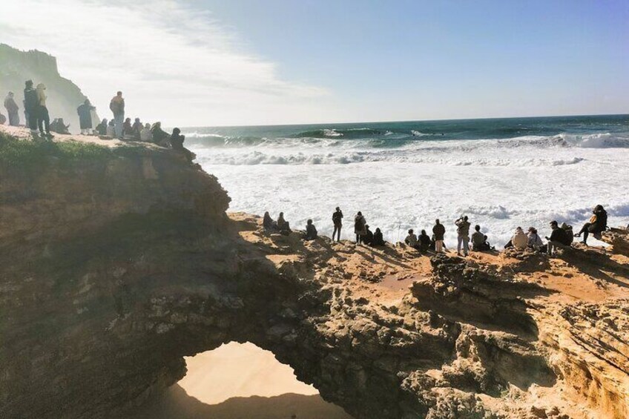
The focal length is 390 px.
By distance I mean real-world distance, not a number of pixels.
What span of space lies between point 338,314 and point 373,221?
459 inches

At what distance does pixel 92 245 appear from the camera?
9.30m

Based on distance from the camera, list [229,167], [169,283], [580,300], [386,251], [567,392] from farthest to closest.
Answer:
[229,167] > [386,251] > [169,283] > [580,300] > [567,392]

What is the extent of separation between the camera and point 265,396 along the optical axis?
10.4 m

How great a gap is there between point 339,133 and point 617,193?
55637 mm

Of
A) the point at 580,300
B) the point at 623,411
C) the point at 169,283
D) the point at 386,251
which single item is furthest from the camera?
the point at 386,251

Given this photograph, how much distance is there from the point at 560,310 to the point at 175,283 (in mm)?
8034

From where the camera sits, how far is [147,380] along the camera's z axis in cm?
934

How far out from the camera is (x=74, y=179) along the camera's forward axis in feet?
29.6

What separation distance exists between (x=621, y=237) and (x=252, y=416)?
10.4m

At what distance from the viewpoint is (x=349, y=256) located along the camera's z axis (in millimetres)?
11828

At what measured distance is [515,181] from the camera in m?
28.2

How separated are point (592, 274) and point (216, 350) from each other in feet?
33.3

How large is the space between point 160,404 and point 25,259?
4.73 meters

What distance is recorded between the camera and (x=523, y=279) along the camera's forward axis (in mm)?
8109

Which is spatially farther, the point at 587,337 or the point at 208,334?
the point at 208,334

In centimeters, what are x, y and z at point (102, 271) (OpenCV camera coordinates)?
(-482, 142, 898)

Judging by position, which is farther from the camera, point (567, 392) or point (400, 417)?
point (400, 417)

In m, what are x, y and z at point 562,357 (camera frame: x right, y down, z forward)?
(3.84, 2.28, 6.10)

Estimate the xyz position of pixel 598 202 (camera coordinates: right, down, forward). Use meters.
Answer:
(15.35, -0.40, 21.27)

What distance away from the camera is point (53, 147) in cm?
920

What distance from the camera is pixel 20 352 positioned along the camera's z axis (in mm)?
7773

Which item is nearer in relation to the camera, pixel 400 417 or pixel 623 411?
pixel 623 411
